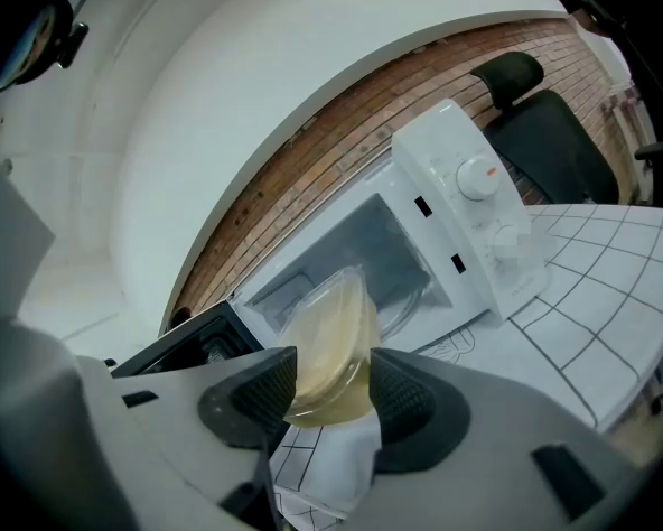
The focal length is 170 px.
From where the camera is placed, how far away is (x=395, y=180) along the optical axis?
17.1cm

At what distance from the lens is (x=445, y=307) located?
19.8 cm

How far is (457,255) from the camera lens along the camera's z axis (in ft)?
0.564

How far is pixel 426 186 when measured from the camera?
0.152 meters

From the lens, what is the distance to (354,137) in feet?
1.811

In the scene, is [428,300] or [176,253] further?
[176,253]

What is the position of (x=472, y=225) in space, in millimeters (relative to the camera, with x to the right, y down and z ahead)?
(136, -39, 134)

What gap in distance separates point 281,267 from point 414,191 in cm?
19.7

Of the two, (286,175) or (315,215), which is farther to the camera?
(286,175)

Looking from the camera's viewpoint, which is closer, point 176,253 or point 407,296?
point 407,296

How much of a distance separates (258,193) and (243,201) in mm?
95

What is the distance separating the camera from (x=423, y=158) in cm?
13.2

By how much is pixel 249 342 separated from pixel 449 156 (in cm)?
37.1

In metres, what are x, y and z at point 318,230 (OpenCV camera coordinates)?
(-0.016, -0.044, 0.208)

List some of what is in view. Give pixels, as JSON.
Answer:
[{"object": "container", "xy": [335, 351]}]

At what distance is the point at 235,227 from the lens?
2.572 feet

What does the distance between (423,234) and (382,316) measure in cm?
18.1

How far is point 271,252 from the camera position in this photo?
23.4 cm
